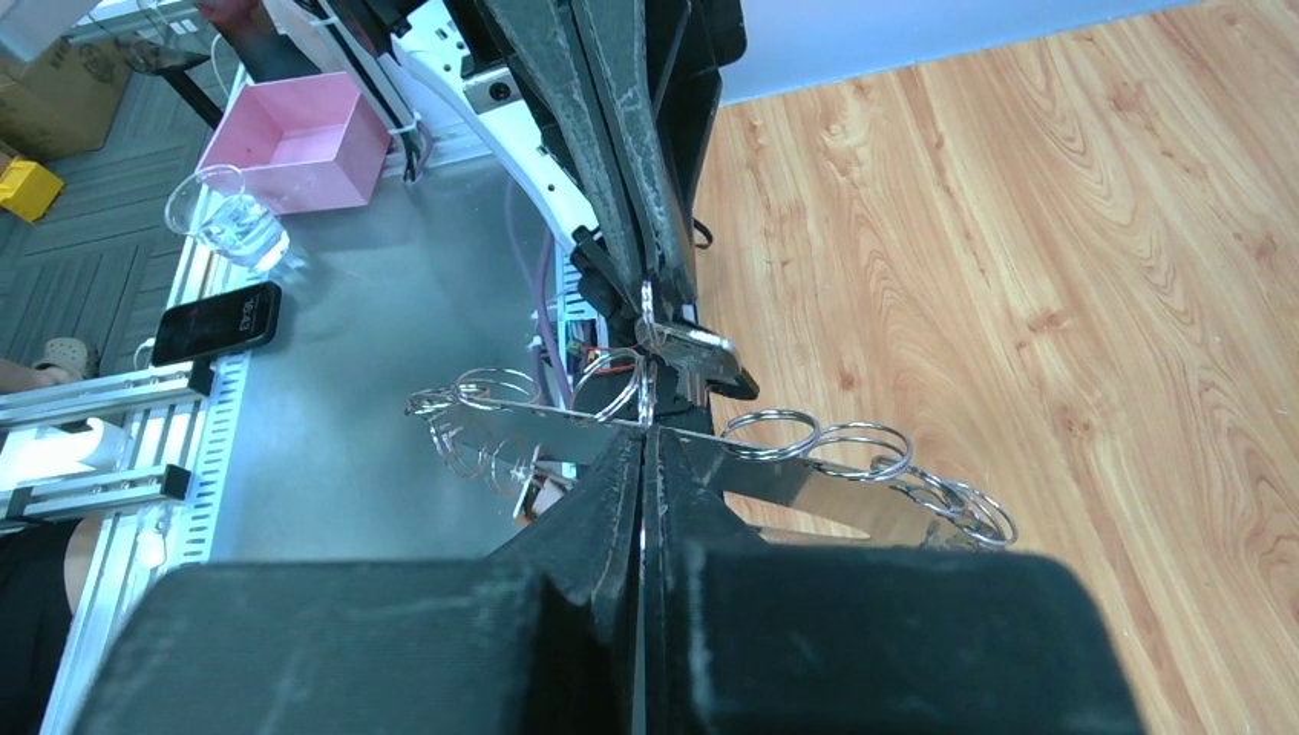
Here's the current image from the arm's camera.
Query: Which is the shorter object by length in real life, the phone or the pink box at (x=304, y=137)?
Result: The phone
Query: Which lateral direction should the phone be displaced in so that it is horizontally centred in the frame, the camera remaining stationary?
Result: Right
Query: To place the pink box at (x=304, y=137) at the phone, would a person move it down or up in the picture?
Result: Down
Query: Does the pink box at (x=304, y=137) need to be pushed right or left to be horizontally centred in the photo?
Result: Right
